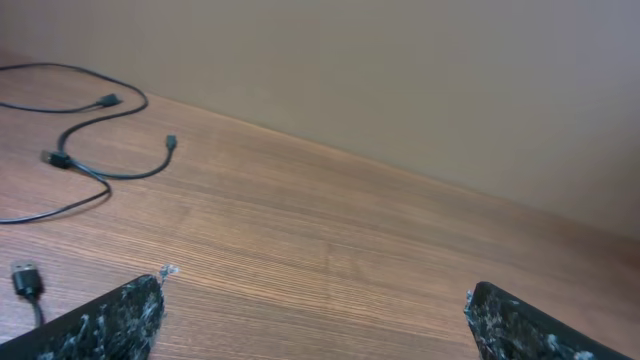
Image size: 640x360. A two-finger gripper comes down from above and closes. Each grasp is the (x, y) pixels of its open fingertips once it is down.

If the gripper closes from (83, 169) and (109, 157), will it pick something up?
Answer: No

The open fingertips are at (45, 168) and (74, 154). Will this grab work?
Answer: Yes

